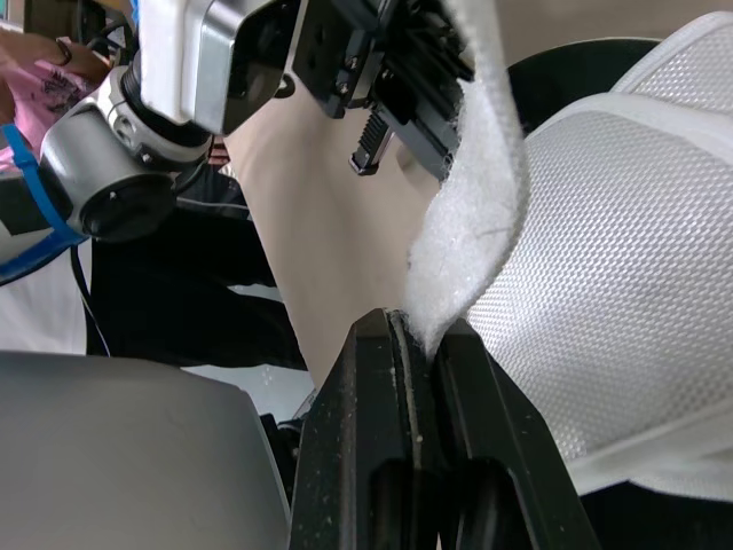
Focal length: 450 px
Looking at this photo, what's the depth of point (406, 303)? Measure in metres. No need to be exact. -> Roughly 0.08 m from the viewpoint.
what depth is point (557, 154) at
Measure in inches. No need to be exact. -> Somewhere near 5 in.
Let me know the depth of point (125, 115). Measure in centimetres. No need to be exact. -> I'd say 24 cm.
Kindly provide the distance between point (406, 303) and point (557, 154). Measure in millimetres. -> Looks like 82 mm.
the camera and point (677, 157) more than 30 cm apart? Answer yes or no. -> no
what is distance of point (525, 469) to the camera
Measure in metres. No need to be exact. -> I'd say 0.06 m.
